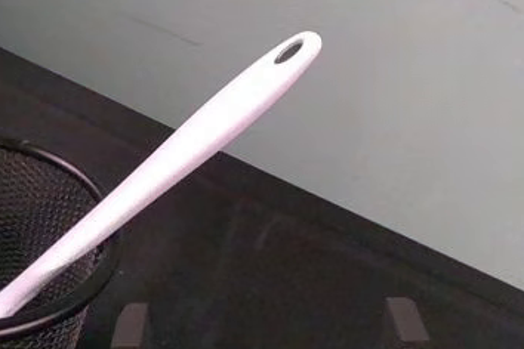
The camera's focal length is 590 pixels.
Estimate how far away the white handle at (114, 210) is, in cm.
18.1
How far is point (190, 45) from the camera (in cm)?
75.4
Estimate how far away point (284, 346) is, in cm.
30.0
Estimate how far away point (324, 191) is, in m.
0.770
